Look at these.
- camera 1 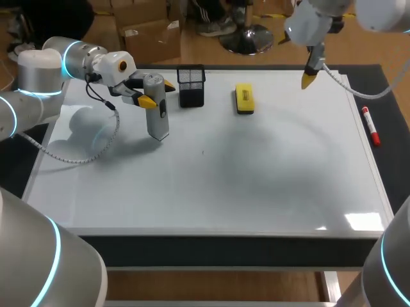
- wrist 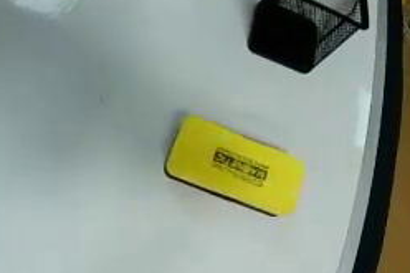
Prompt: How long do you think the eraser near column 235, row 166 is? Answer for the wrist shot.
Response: 110 millimetres.

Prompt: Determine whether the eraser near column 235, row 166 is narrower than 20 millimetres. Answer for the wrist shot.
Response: No.

